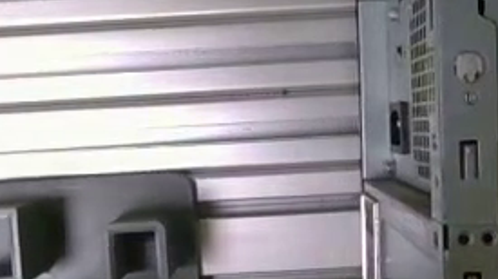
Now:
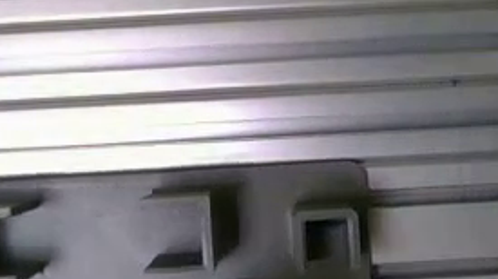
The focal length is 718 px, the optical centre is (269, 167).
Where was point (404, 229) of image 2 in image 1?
[234, 240]
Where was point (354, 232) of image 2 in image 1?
[161, 245]
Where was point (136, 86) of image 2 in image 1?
out of view
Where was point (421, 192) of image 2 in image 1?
[250, 204]
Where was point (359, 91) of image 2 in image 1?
[186, 102]
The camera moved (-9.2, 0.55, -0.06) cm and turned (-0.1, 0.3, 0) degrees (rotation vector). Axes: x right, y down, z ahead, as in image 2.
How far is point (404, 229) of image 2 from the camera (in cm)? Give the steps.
In image 1: (234, 240)
Lens distortion: small
Corrected for the turn = (234, 240) rotated by (0.1, -0.3, 0) degrees = (230, 239)
Shift in x = 230 − 404 = -174 px
Pixels from centre = 230 − 269 = -39 px
Depth = (focal length × move right − pixels from centre × move ahead) ÷ shift = (718 × (-9.2) − (-39) × (-0.06)) ÷ (-174) = (-6605.6 − 2.34) ÷ (-174) = -6607.94 ÷ (-174) = 38.0 cm
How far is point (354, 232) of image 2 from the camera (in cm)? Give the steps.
In image 1: (161, 245)
Lens distortion: small
Corrected for the turn = (161, 245) rotated by (0.1, -0.3, 0) degrees = (157, 244)
Shift in x = 157 − 354 = -197 px
Pixels from centre = 157 − 269 = -112 px
Depth = (focal length × move right − pixels from centre × move ahead) ÷ shift = (718 × (-9.2) − (-112) × (-0.06)) ÷ (-197) = (-6605.6 − 6.72) ÷ (-197) = -6612.32 ÷ (-197) = 33.6 cm
